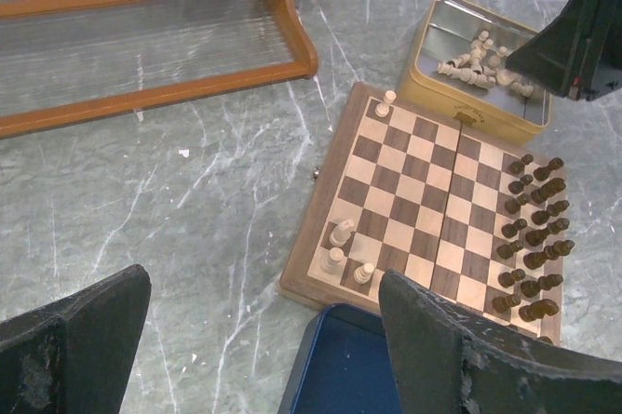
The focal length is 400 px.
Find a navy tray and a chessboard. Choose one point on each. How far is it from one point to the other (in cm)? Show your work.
Navy tray: pixel (339, 409), depth ≈ 36.5 cm
Chessboard: pixel (407, 214), depth ≈ 43.6 cm
Difference across the image ≈ 19.9 cm
Depth difference = 43.6 - 36.5 = 7.1 cm
Straight-line distance = √(difference across the image² + depth difference²) = √(19.9² + 7.1²) = 21.1 cm
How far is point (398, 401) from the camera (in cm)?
37.7
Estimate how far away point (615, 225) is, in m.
0.510
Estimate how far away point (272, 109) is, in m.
0.498
